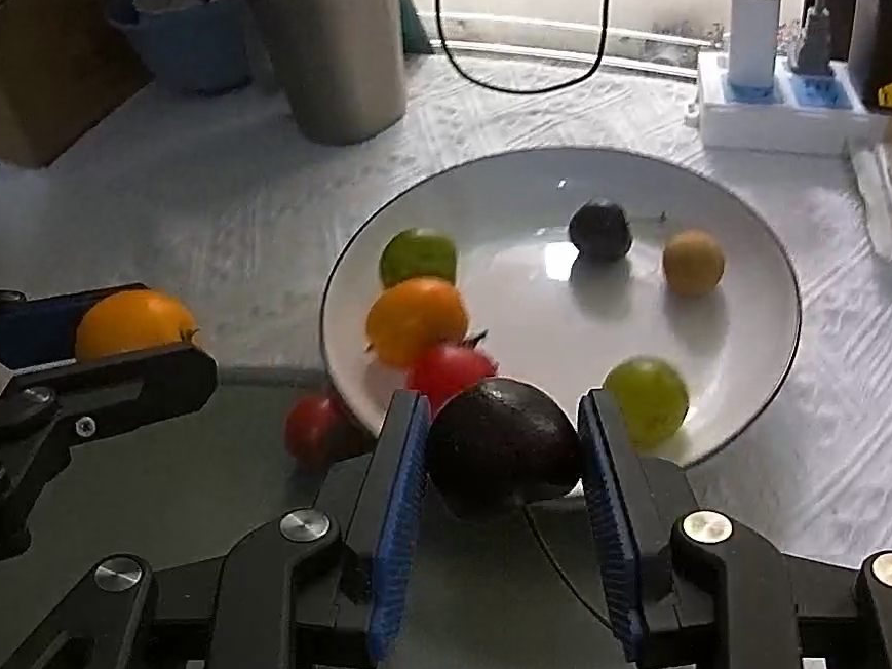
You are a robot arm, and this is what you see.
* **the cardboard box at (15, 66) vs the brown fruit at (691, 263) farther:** cardboard box
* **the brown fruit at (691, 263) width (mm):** 25
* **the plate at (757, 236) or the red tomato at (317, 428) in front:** red tomato
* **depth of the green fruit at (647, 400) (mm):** 187
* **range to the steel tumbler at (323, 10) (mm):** 308
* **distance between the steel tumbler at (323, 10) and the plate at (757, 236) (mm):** 239
